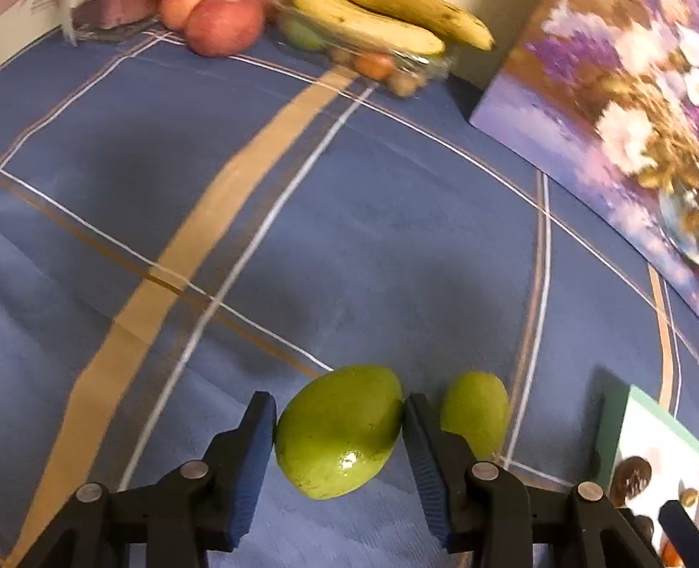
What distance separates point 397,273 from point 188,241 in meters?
0.129

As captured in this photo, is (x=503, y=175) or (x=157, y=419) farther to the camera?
(x=503, y=175)

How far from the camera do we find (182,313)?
180mm

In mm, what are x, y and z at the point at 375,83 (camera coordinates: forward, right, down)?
(323, 28, -199)

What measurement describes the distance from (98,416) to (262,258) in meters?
0.128

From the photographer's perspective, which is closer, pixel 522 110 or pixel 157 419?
pixel 157 419

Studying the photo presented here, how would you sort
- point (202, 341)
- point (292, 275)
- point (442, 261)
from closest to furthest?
1. point (202, 341)
2. point (292, 275)
3. point (442, 261)

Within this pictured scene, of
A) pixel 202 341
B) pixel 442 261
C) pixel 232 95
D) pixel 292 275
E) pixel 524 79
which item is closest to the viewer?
pixel 202 341

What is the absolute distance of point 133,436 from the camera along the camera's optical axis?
0.145 meters

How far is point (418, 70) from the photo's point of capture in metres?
0.301

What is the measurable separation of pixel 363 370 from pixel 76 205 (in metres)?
0.212

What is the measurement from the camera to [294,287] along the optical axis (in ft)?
0.670

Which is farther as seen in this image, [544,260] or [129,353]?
[544,260]

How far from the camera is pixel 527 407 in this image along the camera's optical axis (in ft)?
0.698

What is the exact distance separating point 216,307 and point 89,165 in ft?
0.494

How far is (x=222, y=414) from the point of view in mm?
164

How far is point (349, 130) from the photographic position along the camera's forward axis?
274mm

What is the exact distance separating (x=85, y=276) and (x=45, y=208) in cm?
7.1

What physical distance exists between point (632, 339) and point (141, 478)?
1.319 ft

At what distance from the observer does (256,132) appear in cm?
24.8

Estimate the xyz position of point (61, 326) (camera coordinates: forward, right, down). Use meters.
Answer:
(0.154, -0.159, 0.022)

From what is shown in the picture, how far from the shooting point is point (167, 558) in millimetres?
43

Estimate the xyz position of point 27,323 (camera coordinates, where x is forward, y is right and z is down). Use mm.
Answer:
(147, -184, 20)
